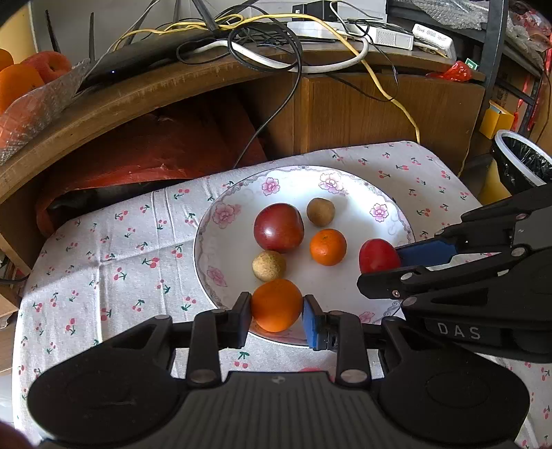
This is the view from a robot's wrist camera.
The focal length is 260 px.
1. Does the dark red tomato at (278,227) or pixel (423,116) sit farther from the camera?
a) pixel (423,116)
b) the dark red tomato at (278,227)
a
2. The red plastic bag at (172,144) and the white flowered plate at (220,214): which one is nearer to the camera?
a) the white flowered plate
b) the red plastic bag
a
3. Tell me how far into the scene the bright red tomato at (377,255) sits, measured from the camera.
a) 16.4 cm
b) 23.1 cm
a
